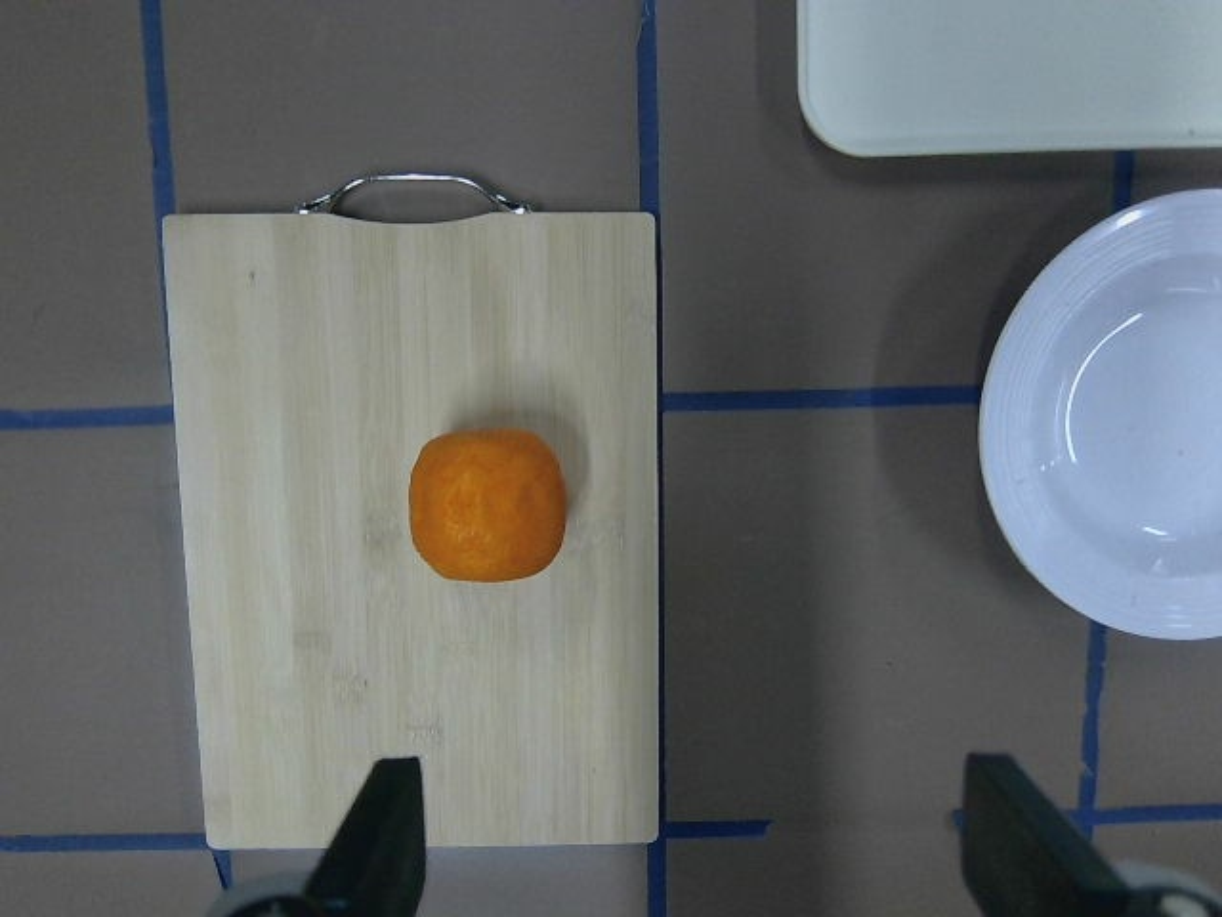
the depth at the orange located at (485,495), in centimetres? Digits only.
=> 35.5
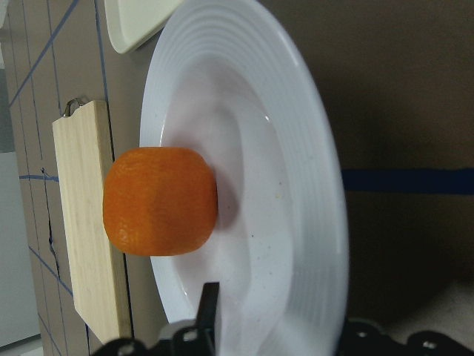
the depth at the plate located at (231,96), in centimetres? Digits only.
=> 18.8
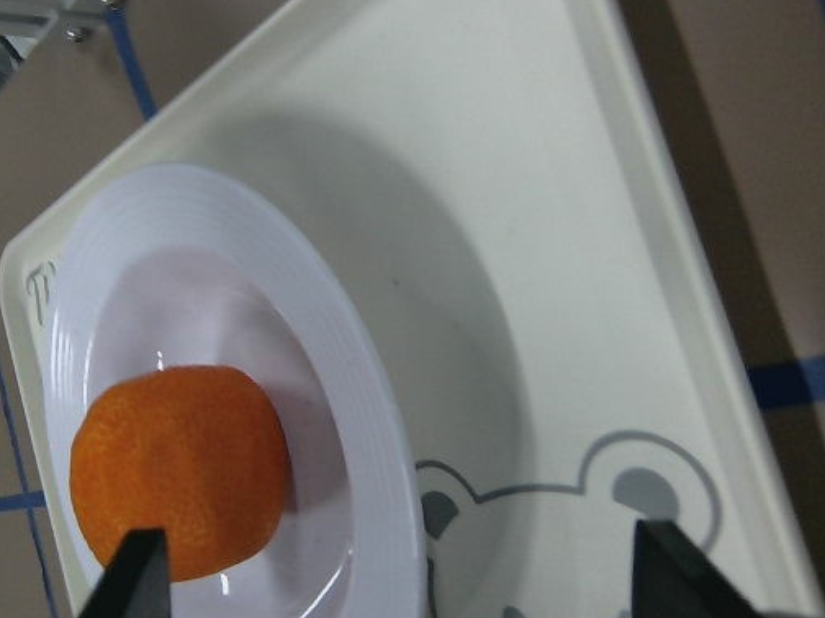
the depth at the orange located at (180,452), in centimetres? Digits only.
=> 24.0
